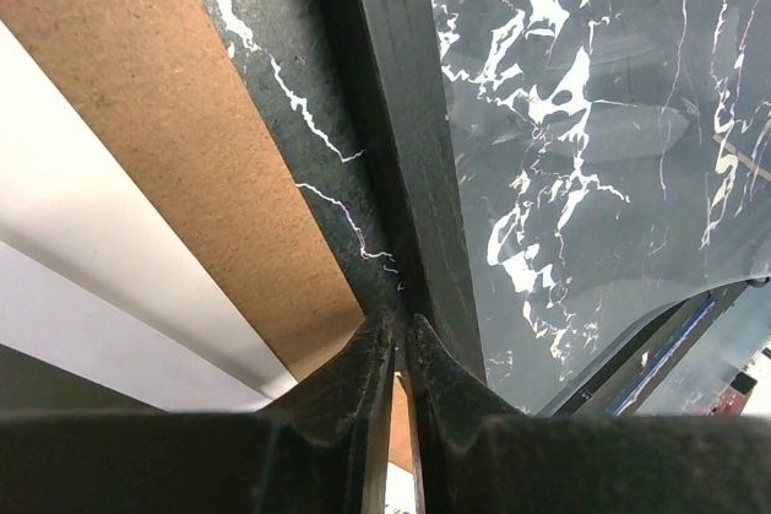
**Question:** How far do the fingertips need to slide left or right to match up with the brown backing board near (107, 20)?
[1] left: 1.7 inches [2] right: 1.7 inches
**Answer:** [1] left: 1.7 inches

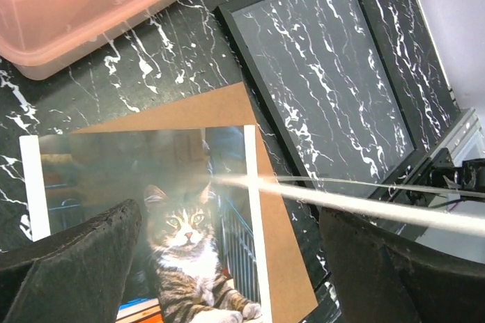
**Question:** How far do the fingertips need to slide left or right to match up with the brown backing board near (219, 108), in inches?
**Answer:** left: 0.7 inches

